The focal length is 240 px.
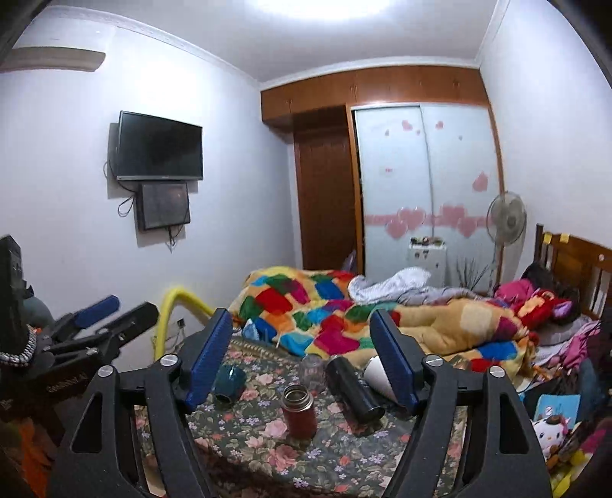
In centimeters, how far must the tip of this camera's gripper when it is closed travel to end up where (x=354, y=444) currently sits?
41.1

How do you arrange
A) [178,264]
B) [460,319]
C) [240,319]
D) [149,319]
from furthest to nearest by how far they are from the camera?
[178,264] > [240,319] > [460,319] > [149,319]

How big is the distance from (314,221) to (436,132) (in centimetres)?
195.2

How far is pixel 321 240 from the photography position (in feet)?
10.596

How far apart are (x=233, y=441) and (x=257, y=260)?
7.279 feet

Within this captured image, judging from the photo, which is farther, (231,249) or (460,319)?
(231,249)

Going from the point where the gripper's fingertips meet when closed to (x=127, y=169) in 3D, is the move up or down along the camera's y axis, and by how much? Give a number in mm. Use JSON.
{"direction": "up", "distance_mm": 535}

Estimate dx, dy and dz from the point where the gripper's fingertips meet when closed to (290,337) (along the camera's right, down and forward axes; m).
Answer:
(-0.032, 0.294, 0.767)

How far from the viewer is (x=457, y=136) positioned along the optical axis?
5.656 ft

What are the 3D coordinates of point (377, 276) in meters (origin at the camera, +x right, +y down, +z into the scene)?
(0.830, 0.232, 2.375)

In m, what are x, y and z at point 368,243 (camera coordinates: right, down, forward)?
(0.727, -0.110, 2.366)

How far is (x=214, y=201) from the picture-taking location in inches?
74.87

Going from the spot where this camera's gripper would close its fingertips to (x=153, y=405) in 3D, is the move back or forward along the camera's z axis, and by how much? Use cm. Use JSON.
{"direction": "back", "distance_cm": 8.1}

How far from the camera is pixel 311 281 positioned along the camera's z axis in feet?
4.385

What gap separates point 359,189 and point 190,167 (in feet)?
5.180

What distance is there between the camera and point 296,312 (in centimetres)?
108.6

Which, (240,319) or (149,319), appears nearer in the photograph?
(149,319)

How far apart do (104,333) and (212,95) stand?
2.310 metres

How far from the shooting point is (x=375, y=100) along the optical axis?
1.963 meters

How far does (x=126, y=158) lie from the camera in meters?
1.040

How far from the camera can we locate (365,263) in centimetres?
241.7

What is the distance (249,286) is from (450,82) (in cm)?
268.0

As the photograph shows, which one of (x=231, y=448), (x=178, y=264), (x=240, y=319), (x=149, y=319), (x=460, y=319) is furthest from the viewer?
(x=178, y=264)

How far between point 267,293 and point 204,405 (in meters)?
0.686

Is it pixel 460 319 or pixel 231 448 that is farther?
pixel 460 319

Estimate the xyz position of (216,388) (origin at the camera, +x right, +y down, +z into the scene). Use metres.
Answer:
(-0.196, 0.323, 0.480)

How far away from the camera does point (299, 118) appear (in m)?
2.502
